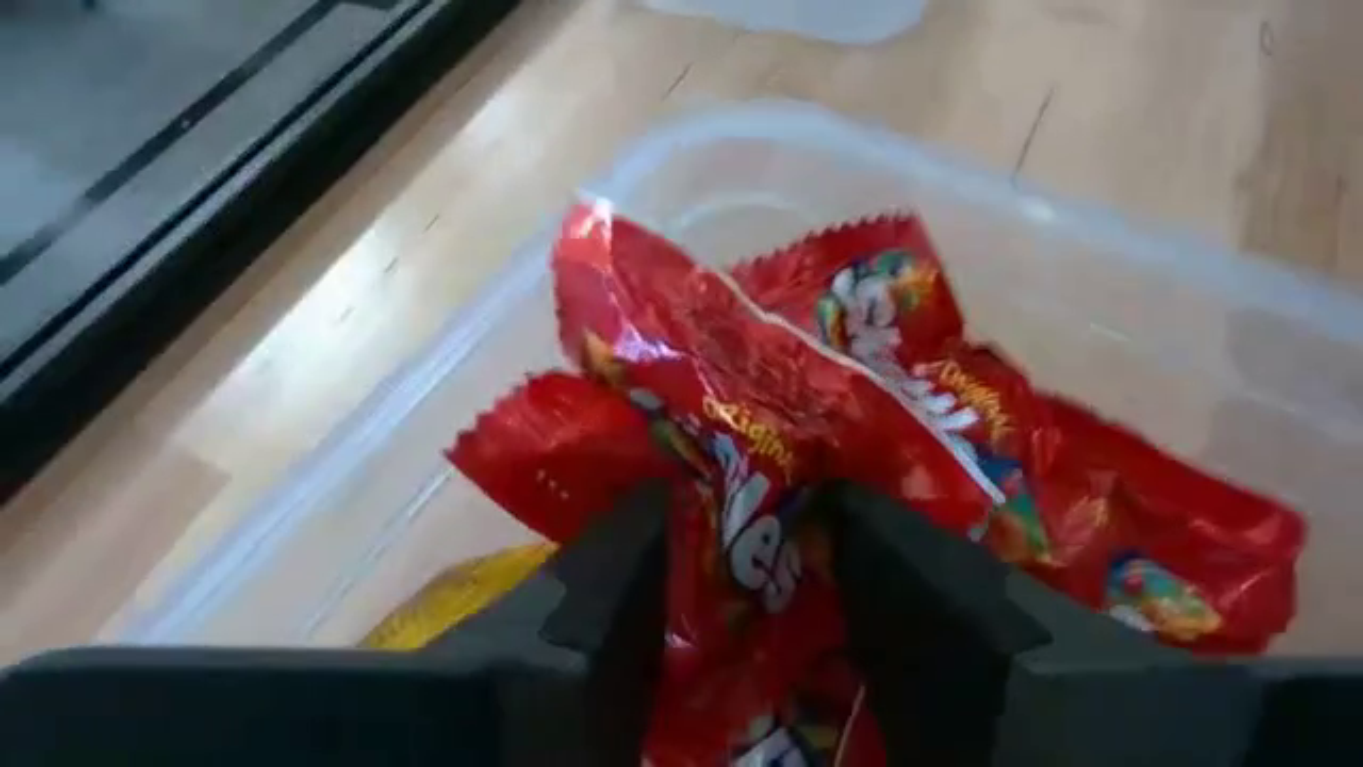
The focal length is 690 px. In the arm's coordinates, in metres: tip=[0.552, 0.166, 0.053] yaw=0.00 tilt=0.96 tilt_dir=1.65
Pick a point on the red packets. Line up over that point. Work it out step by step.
Red packets: at (789, 405)
Spot straight below the gripper: (751, 509)
Error right in the picture ≈ 0.006 m
Error up in the picture ≈ 0.008 m
Picture right, in the arm's axes = (cos(yaw), sin(yaw)) = (cos(0.00), sin(0.00)) = (1.000, 0.000)
Picture up, in the arm's axes = (-sin(yaw), cos(yaw)) = (0.000, 1.000)
Move = error right × picture right + error up × picture up = 0.006 × (1.000, 0.000) + 0.008 × (0.000, 1.000) = (0.006, 0.008) m
Goal = tip + move = (0.552, 0.166) + (0.006, 0.008) = (0.558, 0.174) m
Distance to move = √(0.006² + 0.008²) = 0.010 m
Lined up already (within 0.02 m)? 0.010 < 0.02, so yes
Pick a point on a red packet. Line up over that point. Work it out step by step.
Red packet: at (733, 416)
Spot straight below the gripper: (751, 509)
Error right in the picture ≈ -0.002 m
Error up in the picture ≈ 0.004 m
Picture right, in the arm's axes = (cos(yaw), sin(yaw)) = (cos(0.00), sin(0.00)) = (1.000, 0.000)
Picture up, in the arm's axes = (-sin(yaw), cos(yaw)) = (0.000, 1.000)
Move = error right × picture right + error up × picture up = -0.002 × (1.000, 0.000) + 0.004 × (0.000, 1.000) = (-0.002, 0.004) m
Goal = tip + move = (0.552, 0.166) + (-0.002, 0.004) = (0.550, 0.170) m
Distance to move = √((-0.002)² + 0.004²) = 0.004 m
Lined up already (within 0.02 m)? 0.004 < 0.02, so yes
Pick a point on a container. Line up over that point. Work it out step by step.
Container: at (1193, 278)
Spot straight below the gripper: (751, 509)
Error right in the picture ≈ 0.119 m
Error up in the picture ≈ 0.081 m
Picture right, in the arm's axes = (cos(yaw), sin(yaw)) = (cos(0.00), sin(0.00)) = (1.000, 0.000)
Picture up, in the arm's axes = (-sin(yaw), cos(yaw)) = (0.000, 1.000)
Move = error right × picture right + error up × picture up = 0.119 × (1.000, 0.000) + 0.081 × (0.000, 1.000) = (0.119, 0.081) m
Goal = tip + move = (0.552, 0.166) + (0.119, 0.081) = (0.671, 0.247) m
Distance to move = √(0.119² + 0.081²) = 0.144 m
Lined up already (within 0.02 m)? 0.144 ≥ 0.02, so no
